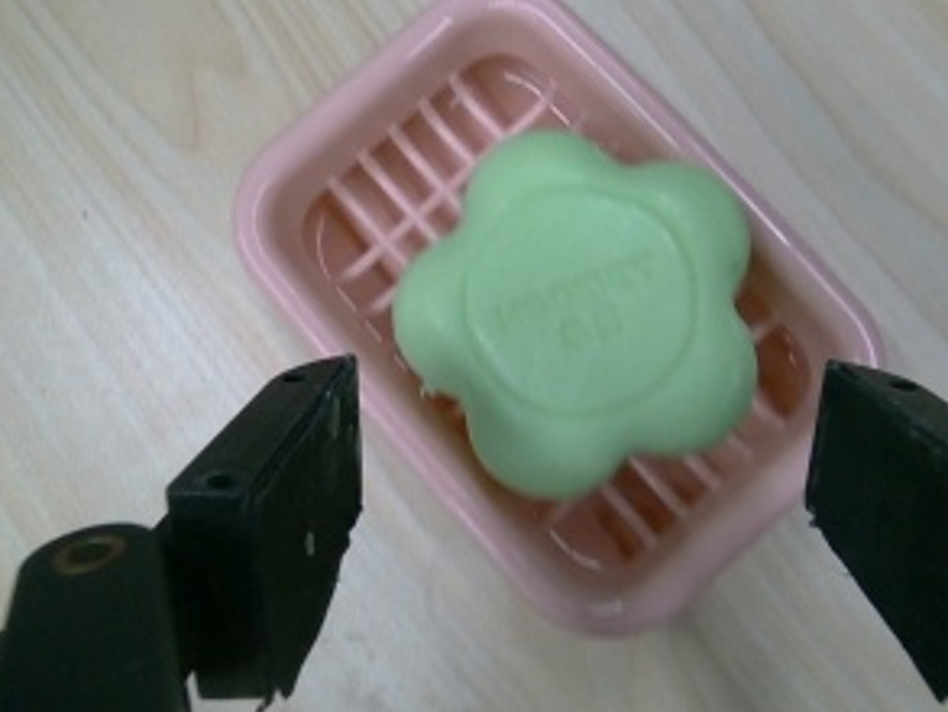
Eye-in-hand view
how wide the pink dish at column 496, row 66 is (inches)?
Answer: Just about 3.3 in.
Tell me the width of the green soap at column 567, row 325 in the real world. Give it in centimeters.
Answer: Close to 5.7 cm.
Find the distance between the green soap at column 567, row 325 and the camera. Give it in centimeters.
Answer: Roughly 11.6 cm.
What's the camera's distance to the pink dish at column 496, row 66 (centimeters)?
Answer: 15.0 cm or so.
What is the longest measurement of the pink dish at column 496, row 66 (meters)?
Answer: Estimated 0.119 m.
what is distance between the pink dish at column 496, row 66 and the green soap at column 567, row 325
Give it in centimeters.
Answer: About 6.8 cm, straight-line.
